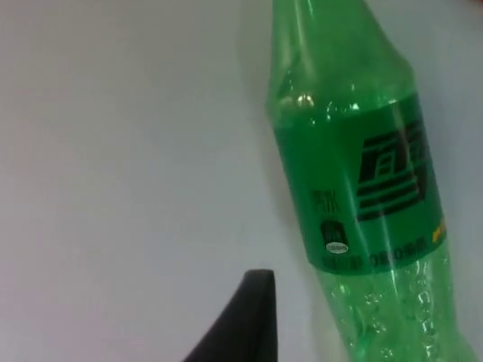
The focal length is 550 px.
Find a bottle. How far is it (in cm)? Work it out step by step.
Pixel: (343, 109)
Endpoints: (283, 164), (424, 132)
Size in pixels = √((424 − 283)² + (164 − 132)²) = 145 px
True size ≈ 5.6 cm
Depth = focal length × true size / size in pixels = 550 × 5.6 / 145 = 21.2 cm
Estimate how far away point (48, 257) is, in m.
0.239
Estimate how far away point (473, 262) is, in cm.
28.4
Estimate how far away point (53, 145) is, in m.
0.234
